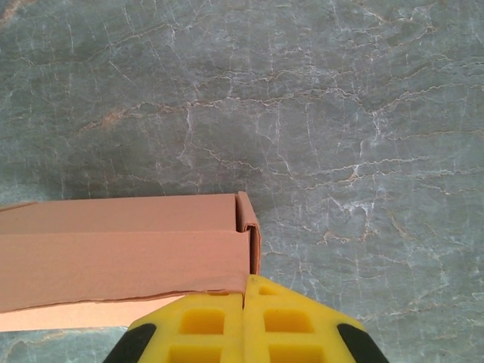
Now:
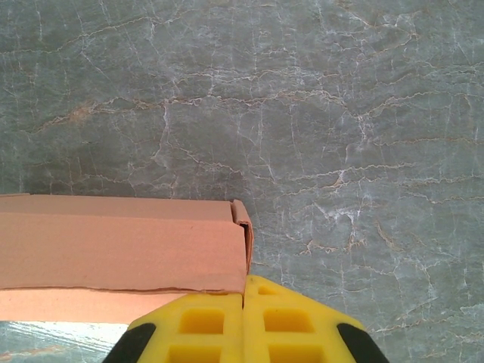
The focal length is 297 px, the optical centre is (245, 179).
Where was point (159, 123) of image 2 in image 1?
[182, 125]
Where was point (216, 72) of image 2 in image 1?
[235, 74]
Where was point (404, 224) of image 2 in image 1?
[418, 215]
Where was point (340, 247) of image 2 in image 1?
[355, 237]
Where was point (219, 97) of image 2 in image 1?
[238, 99]
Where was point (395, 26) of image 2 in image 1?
[410, 19]
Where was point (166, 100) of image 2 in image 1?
[189, 103]
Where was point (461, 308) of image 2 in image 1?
[473, 294]
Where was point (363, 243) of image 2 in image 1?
[377, 233]
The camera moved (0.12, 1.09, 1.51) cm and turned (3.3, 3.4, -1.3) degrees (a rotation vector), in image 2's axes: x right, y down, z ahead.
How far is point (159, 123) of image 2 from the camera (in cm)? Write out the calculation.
In image 1: (182, 125)
Lens distortion: small
Without the rotation = (182, 125) rotated by (-3.3, -3.4, 1.3) degrees = (165, 140)
Disparity in y = 140 - 123 = 17 px
Pixels from centre = 140 - 179 = -39 px
Depth = (focal length · move down - pixels from centre · move ahead) / disparity = (297 · 1.09 - (-39) · 1.51) / 17 = (323.73 - (-58.89)) / 17 = 382.62 / 17 = 22.5 cm
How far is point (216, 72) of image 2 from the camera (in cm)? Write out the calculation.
In image 1: (235, 74)
Lens distortion: small
Without the rotation = (235, 74) rotated by (-3.3, -3.4, 1.3) degrees = (220, 92)
Disparity in y = 92 - 72 = 20 px
Pixels from centre = 92 - 179 = -87 px
Depth = (focal length · move down - pixels from centre · move ahead) / disparity = (297 · 1.09 - (-87) · 1.51) / 20 = (323.73 - (-131.37)) / 20 = 455.1 / 20 = 22.8 cm
